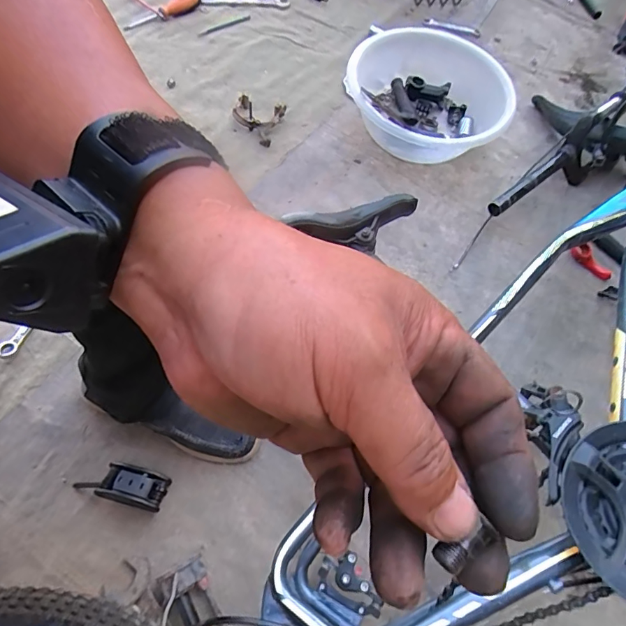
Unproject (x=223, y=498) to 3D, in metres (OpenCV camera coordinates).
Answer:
(-0.127, 0.262, 0.616)

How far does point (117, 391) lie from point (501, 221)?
30.56 inches

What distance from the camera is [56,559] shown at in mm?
561

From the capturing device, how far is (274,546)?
58.9 centimetres

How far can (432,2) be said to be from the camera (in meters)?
1.243

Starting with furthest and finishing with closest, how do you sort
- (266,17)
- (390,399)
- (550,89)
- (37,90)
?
(266,17) > (550,89) > (37,90) > (390,399)

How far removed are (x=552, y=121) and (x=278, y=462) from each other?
90.7 centimetres

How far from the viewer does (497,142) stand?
3.052 ft

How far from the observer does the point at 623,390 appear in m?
0.522

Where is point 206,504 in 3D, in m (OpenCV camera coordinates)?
(-0.149, 0.267, 0.610)

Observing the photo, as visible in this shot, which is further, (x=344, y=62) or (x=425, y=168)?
(x=344, y=62)

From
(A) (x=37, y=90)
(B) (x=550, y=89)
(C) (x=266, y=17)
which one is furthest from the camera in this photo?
(C) (x=266, y=17)

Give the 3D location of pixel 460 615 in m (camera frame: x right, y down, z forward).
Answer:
(0.136, 0.278, 0.400)

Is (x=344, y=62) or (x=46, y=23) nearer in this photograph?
(x=46, y=23)

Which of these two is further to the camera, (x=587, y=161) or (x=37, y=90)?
(x=587, y=161)

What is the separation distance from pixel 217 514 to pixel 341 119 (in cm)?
81.3

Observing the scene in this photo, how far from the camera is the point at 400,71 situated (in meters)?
0.999

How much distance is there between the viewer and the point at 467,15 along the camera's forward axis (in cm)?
119.6

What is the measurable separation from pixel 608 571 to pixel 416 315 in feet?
1.370

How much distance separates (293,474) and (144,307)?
1.775 feet

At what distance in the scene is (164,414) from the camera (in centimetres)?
58.4

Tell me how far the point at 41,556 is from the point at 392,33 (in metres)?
1.118

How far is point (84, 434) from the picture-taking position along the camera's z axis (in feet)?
2.074
